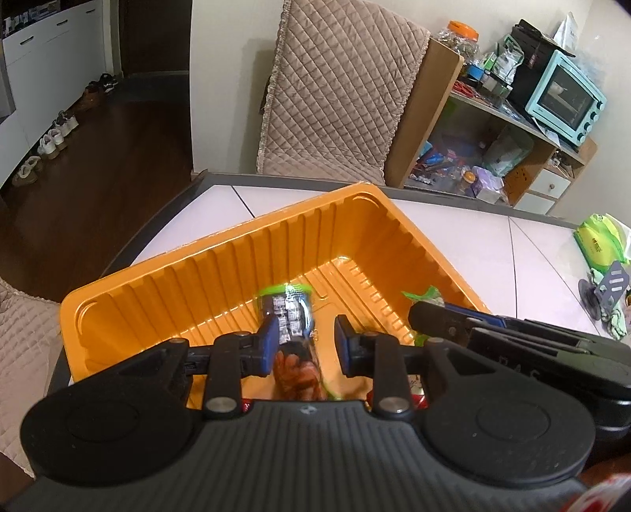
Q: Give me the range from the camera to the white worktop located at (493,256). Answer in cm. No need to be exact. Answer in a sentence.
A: The camera sees the white worktop located at (493,256) at a depth of 34cm.
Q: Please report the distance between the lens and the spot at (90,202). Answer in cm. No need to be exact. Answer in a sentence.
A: From where the picture was taken, the spot at (90,202) is about 115cm away.
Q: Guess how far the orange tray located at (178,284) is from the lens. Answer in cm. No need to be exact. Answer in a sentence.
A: The camera is separated from the orange tray located at (178,284) by 18cm.
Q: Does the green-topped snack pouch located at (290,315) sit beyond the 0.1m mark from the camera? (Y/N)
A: Y
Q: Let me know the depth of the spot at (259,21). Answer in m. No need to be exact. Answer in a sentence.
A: The camera is separated from the spot at (259,21) by 0.77m.
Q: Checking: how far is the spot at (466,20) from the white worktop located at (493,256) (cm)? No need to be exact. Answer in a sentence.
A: As the crow flies, the spot at (466,20) to the white worktop located at (493,256) is 102cm.
